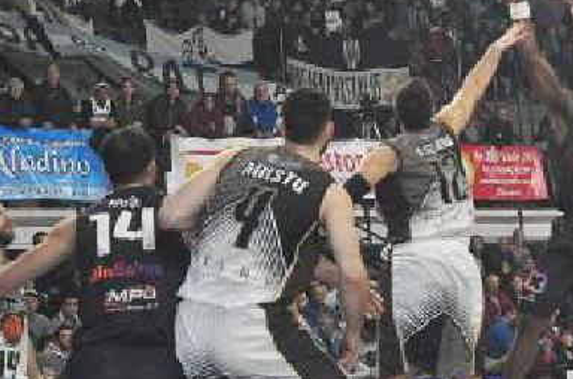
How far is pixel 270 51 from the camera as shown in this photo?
21.2m

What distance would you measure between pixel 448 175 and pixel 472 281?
1.98 ft

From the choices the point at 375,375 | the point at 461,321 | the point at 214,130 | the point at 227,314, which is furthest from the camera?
the point at 214,130

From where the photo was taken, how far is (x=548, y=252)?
8.83 meters

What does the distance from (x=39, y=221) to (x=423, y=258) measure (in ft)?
30.1

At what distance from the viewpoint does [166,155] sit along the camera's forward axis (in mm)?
16771

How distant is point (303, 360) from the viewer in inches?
241

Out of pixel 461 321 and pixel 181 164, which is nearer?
pixel 461 321

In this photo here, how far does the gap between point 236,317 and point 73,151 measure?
10.4 meters

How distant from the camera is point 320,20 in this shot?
21987mm

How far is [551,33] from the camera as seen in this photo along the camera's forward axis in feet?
88.0

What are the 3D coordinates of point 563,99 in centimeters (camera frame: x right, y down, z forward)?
(165, -54, 845)

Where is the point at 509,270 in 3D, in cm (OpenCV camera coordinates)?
(299, 109, 1896)

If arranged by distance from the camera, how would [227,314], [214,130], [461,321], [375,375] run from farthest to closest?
[214,130] > [375,375] > [461,321] > [227,314]

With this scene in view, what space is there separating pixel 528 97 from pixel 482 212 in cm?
453

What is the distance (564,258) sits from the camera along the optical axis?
28.6ft

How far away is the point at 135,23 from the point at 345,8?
4.78 meters

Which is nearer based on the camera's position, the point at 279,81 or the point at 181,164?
the point at 181,164

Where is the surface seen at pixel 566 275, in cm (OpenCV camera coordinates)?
(172, 53, 866)

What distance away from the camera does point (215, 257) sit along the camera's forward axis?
20.1 feet

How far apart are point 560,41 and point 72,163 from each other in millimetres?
13133

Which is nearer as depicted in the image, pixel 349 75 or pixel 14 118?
pixel 14 118

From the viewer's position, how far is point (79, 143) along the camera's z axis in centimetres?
1623
